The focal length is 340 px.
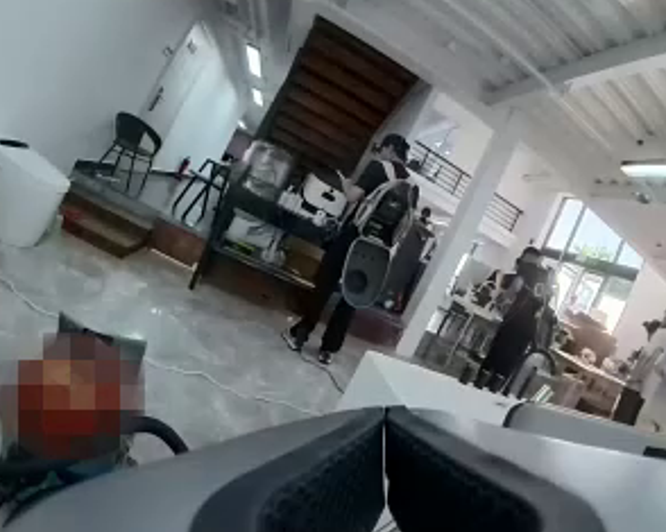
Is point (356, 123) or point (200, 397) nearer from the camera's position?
point (200, 397)

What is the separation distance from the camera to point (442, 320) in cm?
371.0

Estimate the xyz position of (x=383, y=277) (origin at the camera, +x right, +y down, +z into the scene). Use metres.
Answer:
(0.332, 0.077, 2.234)

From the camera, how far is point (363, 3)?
8.475 ft

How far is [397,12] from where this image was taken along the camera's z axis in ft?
8.377

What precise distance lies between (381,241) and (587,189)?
3129 millimetres

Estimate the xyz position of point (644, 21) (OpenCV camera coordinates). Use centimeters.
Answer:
(179.0, -143.8, 123.1)

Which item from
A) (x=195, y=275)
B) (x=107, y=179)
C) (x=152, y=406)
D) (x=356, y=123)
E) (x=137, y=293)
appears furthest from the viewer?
(x=356, y=123)

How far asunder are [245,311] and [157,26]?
9.255 ft

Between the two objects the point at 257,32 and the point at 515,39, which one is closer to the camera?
the point at 515,39

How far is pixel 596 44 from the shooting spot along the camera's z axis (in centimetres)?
164.3

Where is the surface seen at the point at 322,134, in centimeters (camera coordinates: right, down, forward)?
(-16.0, -173.0, 434.8)

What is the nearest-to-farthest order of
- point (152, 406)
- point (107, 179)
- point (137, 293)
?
point (152, 406) < point (137, 293) < point (107, 179)

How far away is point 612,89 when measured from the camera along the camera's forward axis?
76.07 inches

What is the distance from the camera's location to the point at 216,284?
2899 millimetres

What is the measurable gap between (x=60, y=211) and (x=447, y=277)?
340.3cm

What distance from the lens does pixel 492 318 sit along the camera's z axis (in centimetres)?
330.4

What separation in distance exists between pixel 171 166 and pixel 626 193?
21.346ft

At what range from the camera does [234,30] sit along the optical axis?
4013 millimetres

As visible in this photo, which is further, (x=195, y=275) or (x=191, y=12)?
(x=191, y=12)

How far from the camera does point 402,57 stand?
2843 mm

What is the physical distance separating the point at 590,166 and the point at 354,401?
12.814 ft

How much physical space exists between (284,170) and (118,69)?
77.82 inches
